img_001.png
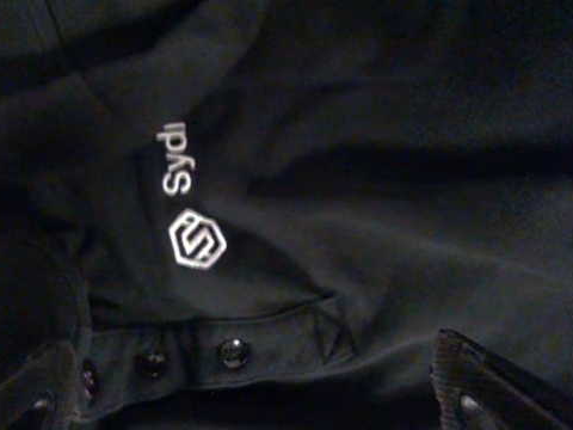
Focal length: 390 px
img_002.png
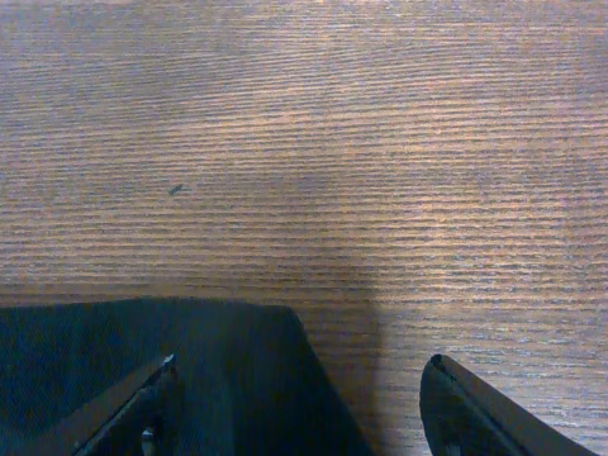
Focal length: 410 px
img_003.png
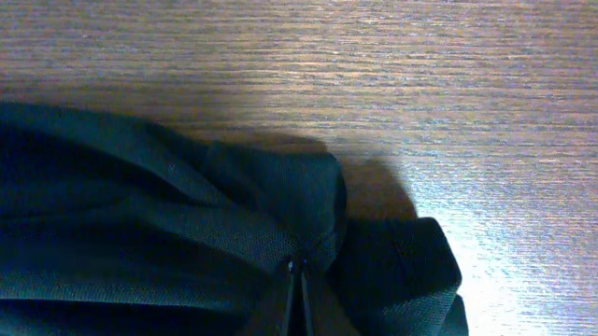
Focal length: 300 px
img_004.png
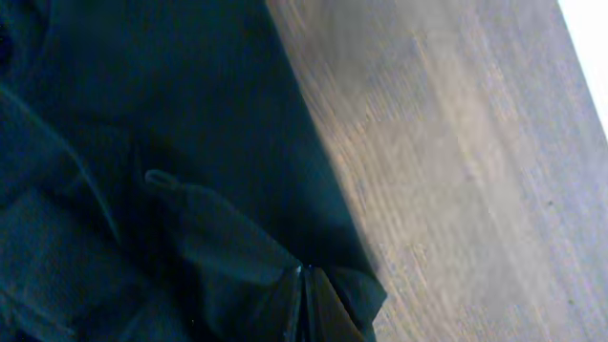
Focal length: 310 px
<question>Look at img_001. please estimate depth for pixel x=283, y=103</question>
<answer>Depth: 0.16 m.</answer>
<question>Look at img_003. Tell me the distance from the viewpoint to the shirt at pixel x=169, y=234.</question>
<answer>Somewhere near 0.12 m.</answer>
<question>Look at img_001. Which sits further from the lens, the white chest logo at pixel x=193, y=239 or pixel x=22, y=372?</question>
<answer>The white chest logo at pixel x=193, y=239 is further.</answer>
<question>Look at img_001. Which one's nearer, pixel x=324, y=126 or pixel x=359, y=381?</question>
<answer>Pixel x=324, y=126 is the nearer one.</answer>
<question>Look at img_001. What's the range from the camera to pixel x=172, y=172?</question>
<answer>Its depth is about 0.15 m.</answer>
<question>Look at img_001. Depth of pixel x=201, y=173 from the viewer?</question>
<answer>Roughly 0.16 m.</answer>
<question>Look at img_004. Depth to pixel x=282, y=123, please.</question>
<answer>It's about 0.17 m away.</answer>
